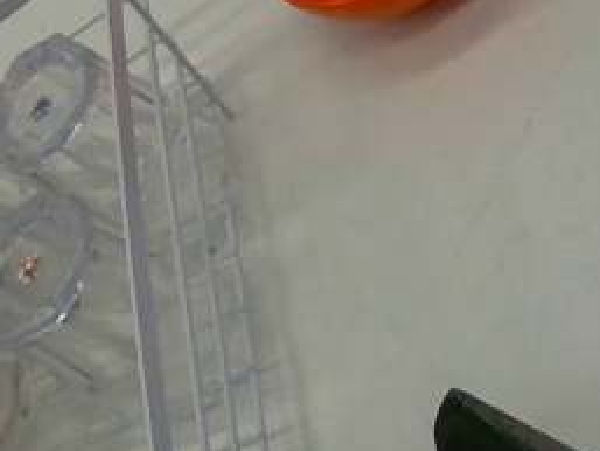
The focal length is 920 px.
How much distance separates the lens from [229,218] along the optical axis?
17.97 inches

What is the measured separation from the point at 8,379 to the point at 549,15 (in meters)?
0.28

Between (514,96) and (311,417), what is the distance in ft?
0.52

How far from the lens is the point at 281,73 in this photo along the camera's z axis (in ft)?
1.57

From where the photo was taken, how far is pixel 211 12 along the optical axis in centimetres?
52.7

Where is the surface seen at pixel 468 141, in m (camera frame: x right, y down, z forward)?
(0.069, -0.035, 0.402)

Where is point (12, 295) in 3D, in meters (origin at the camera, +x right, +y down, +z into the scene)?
(-0.115, 0.028, 0.356)

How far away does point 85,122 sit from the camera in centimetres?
38.6

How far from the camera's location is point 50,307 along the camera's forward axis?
13.57 inches

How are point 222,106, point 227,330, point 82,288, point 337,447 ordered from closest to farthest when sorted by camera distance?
point 82,288 → point 337,447 → point 227,330 → point 222,106

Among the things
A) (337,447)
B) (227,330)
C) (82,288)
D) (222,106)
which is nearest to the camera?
(82,288)

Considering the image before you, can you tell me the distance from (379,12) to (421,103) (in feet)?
0.15

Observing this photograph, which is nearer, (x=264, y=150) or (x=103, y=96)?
(x=103, y=96)

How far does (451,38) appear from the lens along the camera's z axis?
427mm

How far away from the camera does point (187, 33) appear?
0.53 metres

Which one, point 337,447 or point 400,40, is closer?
point 337,447

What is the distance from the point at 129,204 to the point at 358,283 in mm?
118

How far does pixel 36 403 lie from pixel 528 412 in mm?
267

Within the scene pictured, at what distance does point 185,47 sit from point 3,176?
0.14 m

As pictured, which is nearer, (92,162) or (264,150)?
(92,162)

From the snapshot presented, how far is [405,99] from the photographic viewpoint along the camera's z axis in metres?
0.43

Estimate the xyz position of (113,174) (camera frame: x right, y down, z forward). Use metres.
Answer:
(-0.083, -0.023, 0.401)

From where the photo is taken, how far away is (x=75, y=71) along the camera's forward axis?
39.1cm
